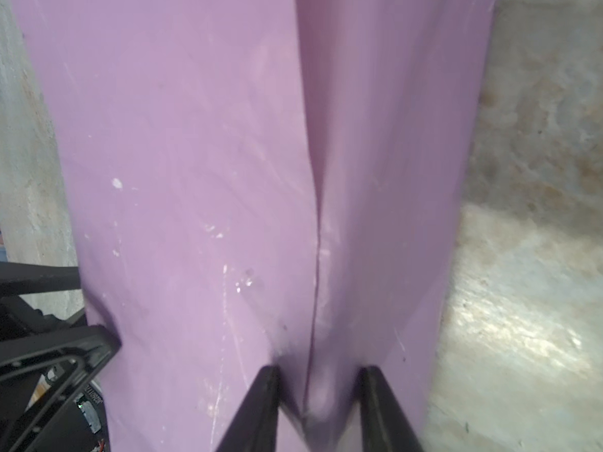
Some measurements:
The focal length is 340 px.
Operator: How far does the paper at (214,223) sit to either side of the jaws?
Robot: 2.5 centimeters to the left
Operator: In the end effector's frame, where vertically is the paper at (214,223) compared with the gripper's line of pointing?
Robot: 4.2 centimeters up
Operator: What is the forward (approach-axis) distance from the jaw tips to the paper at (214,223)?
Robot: 1.1 centimeters
